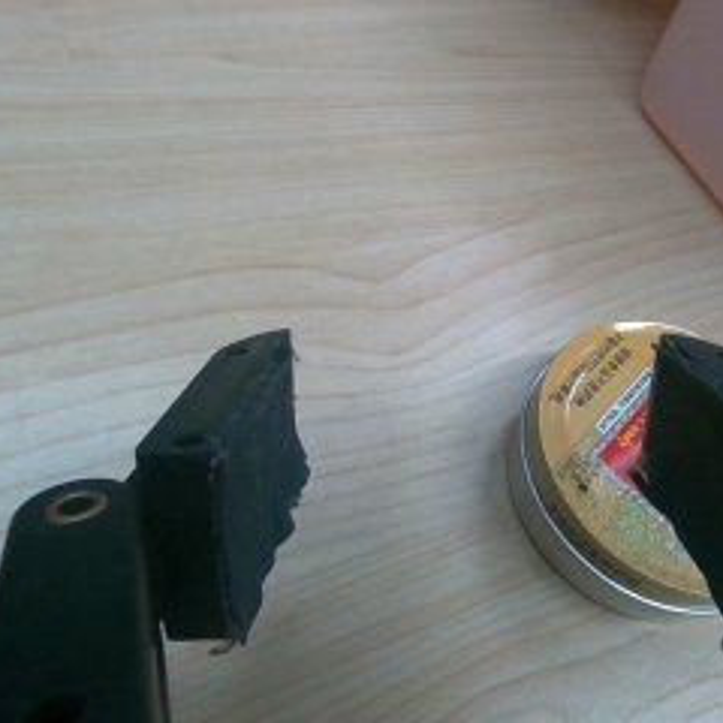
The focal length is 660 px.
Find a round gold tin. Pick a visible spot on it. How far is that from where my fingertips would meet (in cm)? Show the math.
Where the fingertips would meet: pixel (468, 405), depth ≈ 11.4 cm
Round gold tin: pixel (600, 534), depth ≈ 13.6 cm
Ahead = object depth - fingertip depth = 13.6 - 11.4 = 2.2 cm
Right of the fingertips ≈ 3.0 cm
Down from the fingertips ≈ 2.9 cm
Distance = sqrt(ahead^2 + right^2 + down^2) = sqrt(2.2^2 + 3.0^2 + 2.9^2) = 4.7 cm
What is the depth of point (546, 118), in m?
0.25
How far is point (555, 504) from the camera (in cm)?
14.2
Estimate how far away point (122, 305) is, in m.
0.17
